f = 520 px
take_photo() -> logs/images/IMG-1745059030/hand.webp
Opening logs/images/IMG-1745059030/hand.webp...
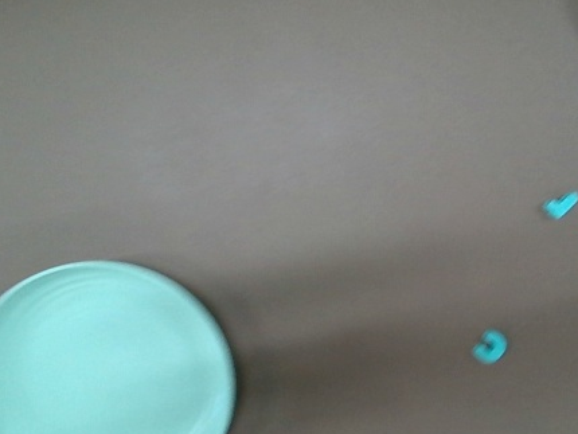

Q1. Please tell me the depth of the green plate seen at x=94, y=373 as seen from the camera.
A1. 41.1 centimeters

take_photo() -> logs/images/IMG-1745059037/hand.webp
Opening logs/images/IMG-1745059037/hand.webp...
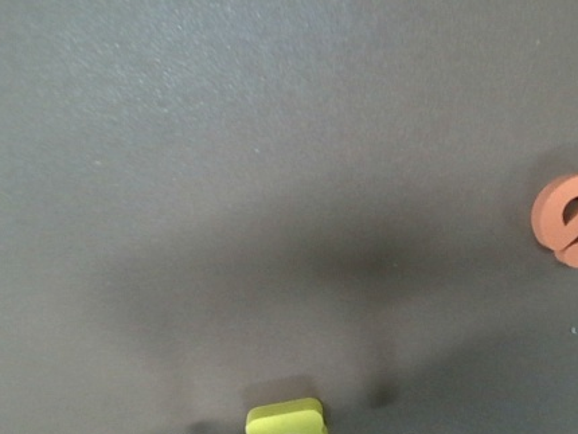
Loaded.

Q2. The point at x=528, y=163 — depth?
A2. 15.1 centimeters

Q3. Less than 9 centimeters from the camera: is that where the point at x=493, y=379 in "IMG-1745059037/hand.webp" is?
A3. No

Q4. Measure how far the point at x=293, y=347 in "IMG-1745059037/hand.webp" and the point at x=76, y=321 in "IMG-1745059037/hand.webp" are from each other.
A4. 6.6 centimeters

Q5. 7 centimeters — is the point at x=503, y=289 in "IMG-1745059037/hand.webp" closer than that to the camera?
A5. No

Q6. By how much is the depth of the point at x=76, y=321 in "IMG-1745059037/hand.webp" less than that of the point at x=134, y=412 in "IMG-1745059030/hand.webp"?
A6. 25.2 centimeters

